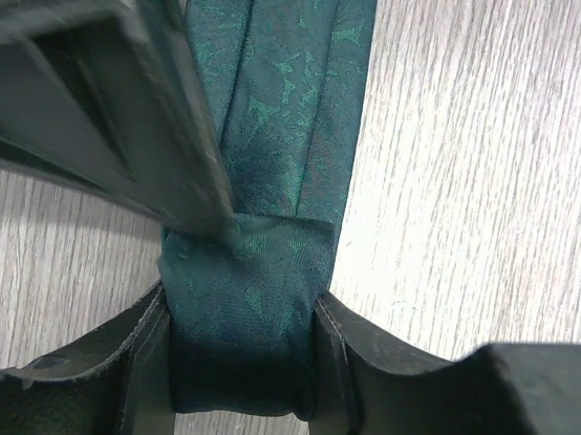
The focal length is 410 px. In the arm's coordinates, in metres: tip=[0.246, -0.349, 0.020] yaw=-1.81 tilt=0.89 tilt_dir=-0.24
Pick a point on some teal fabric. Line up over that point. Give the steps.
Teal fabric: pixel (283, 46)
Spot straight below the gripper: (241, 285)
Error right in the image ≈ 0.015 m
Error up in the image ≈ 0.086 m
Image right, in the arm's axes = (cos(yaw), sin(yaw)) = (cos(-1.81), sin(-1.81)) = (-0.237, -0.972)
Image up, in the arm's axes = (-sin(yaw), cos(yaw)) = (0.972, -0.237)
Move = error right × image right + error up × image up = 0.015 × (-0.237, -0.972) + 0.086 × (0.972, -0.237) = (0.080, -0.035) m
Target = tip + move = (0.246, -0.349) + (0.080, -0.035) = (0.326, -0.384) m
Length of the move = √(0.080² + (-0.035)²) = 0.087 m
Lined up already (within 0.02 m)? 0.087 ≥ 0.02, so no
